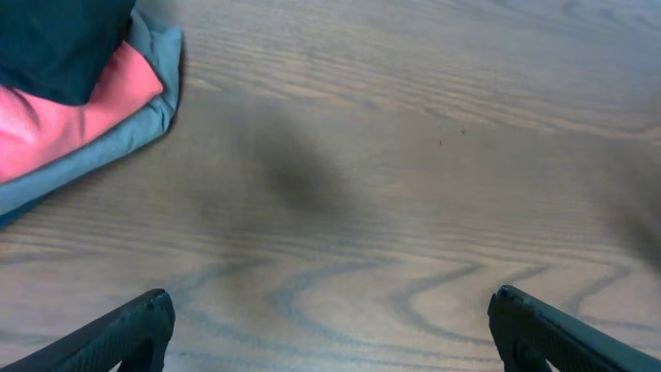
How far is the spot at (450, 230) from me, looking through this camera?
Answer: 14.0 inches
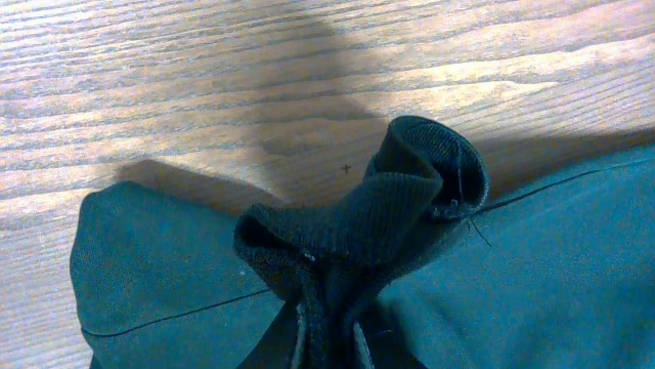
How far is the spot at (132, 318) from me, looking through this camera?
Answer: 7.9 inches
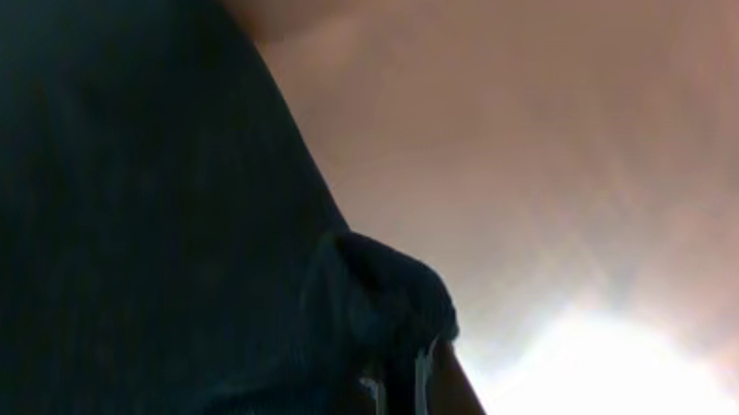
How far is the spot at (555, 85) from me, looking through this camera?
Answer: 11.0 inches
